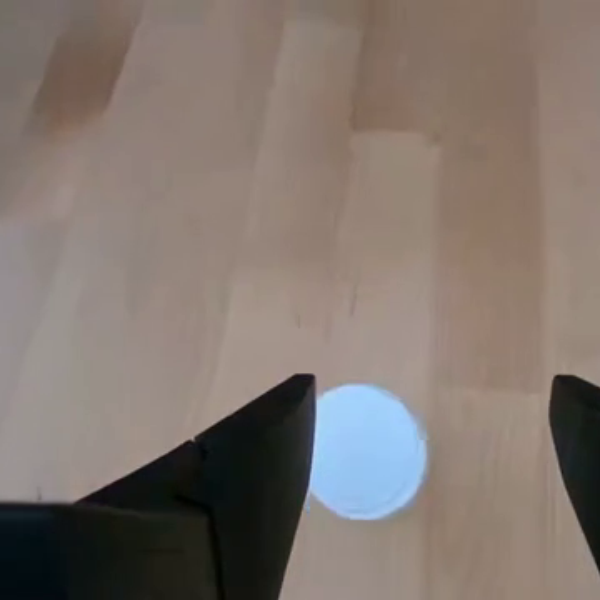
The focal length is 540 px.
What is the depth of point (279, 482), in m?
0.082
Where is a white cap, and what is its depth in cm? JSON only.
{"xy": [369, 457], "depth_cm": 14.9}
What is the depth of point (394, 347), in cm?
23.2
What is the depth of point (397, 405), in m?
0.154
